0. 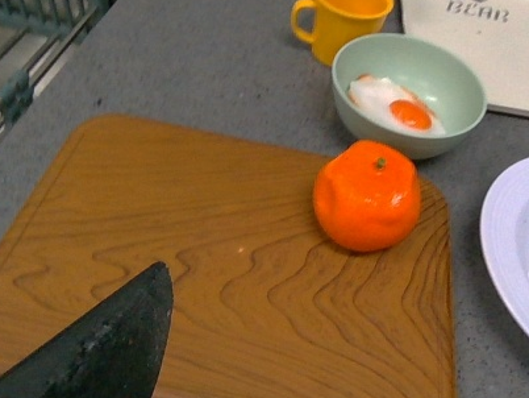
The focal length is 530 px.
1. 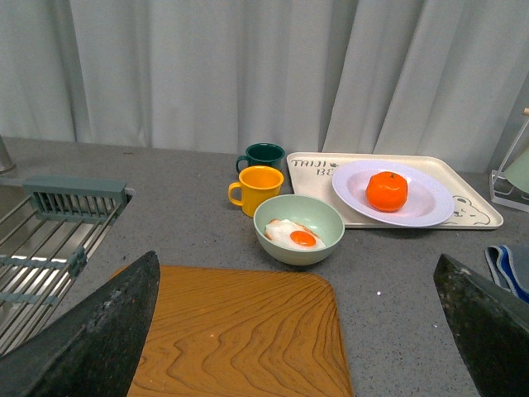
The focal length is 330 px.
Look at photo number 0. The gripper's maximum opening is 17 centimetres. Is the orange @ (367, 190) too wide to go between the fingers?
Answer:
Nope.
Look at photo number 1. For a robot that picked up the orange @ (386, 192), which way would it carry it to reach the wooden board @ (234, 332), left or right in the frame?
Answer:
left
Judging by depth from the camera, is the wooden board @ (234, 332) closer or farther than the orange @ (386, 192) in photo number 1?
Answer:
closer
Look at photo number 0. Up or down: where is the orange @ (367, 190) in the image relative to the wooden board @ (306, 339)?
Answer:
up
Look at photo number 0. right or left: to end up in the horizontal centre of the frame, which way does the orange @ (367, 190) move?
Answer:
left
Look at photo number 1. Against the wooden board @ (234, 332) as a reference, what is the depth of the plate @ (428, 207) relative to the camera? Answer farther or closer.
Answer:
farther
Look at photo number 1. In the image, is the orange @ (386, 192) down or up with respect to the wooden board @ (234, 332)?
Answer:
up
